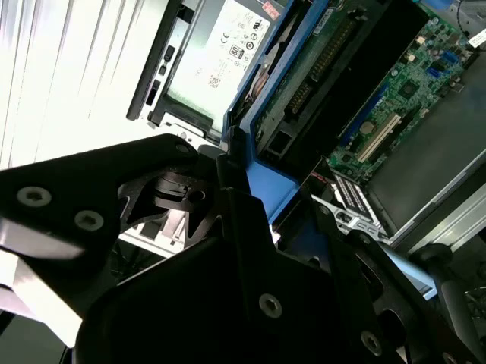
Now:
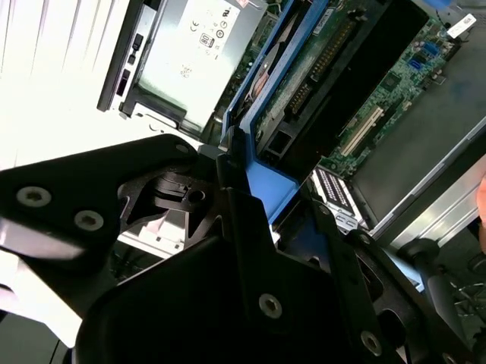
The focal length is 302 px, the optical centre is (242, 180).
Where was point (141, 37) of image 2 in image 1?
[173, 49]
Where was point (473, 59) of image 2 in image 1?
out of view
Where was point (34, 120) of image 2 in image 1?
[54, 125]
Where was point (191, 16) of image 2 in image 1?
[222, 28]
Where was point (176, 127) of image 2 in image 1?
[203, 136]
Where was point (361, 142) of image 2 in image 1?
[378, 148]
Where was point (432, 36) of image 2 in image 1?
[451, 44]
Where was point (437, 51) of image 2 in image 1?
[455, 59]
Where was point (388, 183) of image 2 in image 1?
[407, 190]
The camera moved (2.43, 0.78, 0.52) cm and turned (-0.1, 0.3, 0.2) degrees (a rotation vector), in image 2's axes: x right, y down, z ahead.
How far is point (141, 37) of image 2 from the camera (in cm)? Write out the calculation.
Match in image 1: (173, 49)
Lens distortion: small
Corrected for the turn = (173, 49) rotated by (0.1, -0.3, -0.2) degrees = (171, 48)
Disparity in x = 171 - 141 = 30 px
Pixels from centre = 171 - 242 = -71 px
Depth = (focal length * move right - pixels from centre * move ahead) / disparity = (302 * 2.43 - (-71) * 0.52) / 30 = (733.86 - (-36.92)) / 30 = 770.78 / 30 = 25.7 cm
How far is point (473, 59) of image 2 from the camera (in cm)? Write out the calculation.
Match in image 1: out of view, so can't triangulate
Depth ≈ 36.0 cm
